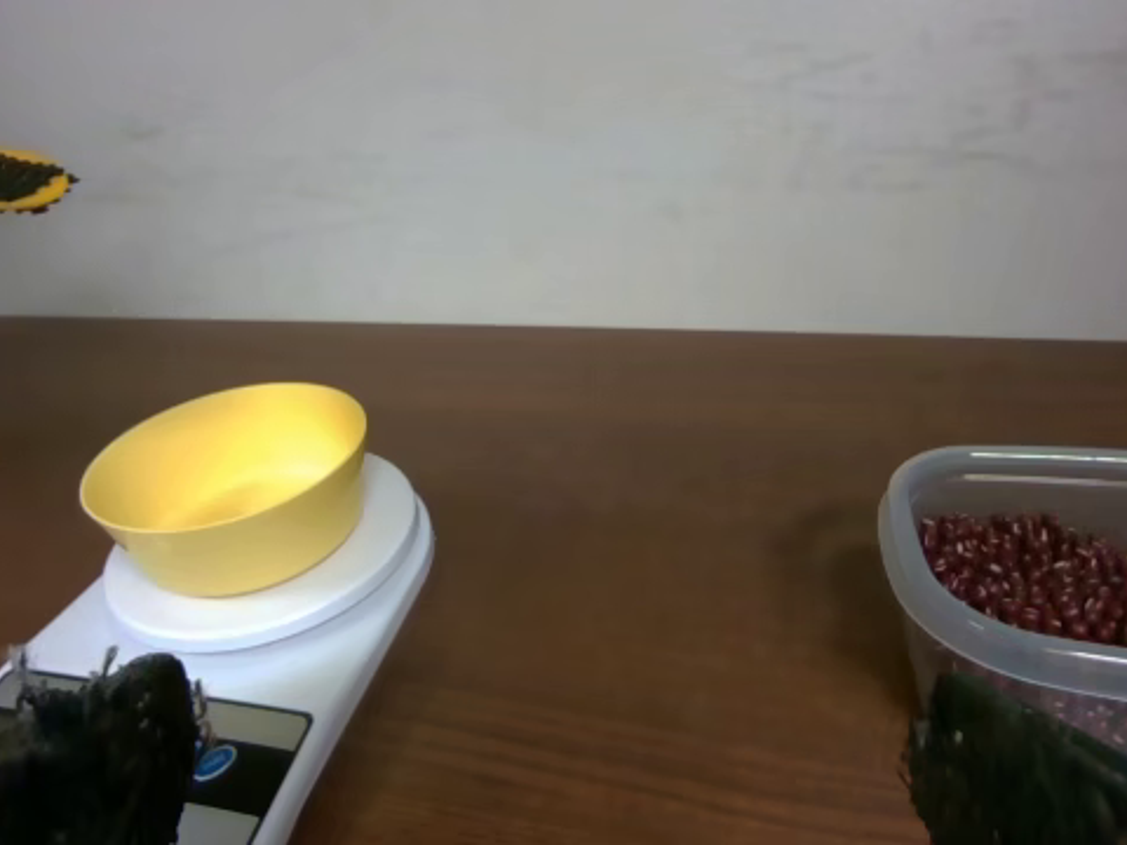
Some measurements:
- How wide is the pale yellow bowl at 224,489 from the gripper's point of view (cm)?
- 10.9 centimetres
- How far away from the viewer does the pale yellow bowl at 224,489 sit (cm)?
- 38.5 centimetres
